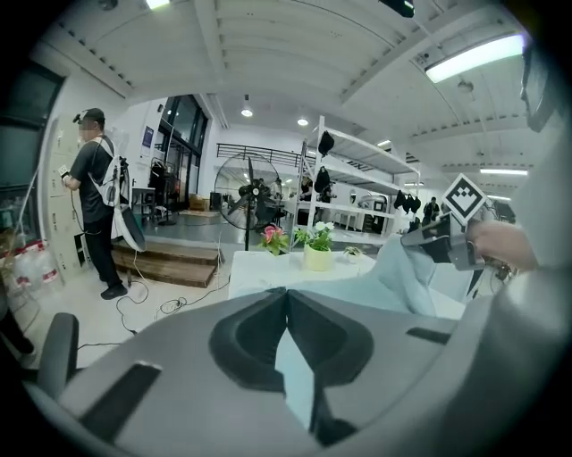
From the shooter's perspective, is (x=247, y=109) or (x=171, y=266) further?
(x=247, y=109)

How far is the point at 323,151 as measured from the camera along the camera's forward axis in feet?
4.216

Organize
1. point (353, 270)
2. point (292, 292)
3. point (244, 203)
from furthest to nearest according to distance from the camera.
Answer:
1. point (244, 203)
2. point (353, 270)
3. point (292, 292)

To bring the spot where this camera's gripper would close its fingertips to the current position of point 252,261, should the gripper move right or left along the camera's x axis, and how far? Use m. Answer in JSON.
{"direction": "left", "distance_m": 0.134}

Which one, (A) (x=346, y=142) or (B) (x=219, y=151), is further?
(B) (x=219, y=151)

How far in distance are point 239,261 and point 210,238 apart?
1920mm

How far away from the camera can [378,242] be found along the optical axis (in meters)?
1.696

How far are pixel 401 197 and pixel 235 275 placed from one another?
7.345 ft

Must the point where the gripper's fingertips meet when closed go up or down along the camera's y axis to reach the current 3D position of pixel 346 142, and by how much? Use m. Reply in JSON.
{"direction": "up", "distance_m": 1.089}

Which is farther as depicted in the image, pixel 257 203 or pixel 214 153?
pixel 214 153

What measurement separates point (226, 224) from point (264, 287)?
3189 millimetres

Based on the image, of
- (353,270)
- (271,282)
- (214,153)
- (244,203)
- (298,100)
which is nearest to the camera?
(271,282)

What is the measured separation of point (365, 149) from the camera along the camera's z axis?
1503 mm

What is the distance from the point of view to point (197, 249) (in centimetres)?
170.7

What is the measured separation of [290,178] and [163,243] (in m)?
6.245

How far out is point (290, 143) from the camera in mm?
6550

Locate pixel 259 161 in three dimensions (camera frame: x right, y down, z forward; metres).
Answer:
(-0.271, -0.667, 1.302)

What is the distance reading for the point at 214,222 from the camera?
3.233 meters

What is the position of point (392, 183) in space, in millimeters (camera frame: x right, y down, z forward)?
(2156, -854, 2246)

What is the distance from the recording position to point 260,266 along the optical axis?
46.6 centimetres

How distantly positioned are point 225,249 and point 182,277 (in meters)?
0.815

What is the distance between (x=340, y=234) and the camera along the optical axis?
1.796m

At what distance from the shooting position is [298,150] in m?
6.708

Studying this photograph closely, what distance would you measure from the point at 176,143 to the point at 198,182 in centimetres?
234.8

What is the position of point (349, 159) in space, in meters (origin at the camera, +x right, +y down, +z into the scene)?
(1.069, -1.128, 2.038)

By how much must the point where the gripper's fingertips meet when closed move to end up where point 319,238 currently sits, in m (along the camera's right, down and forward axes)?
(0.117, -0.004, 0.384)

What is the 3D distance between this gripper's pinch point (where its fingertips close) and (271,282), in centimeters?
29.3
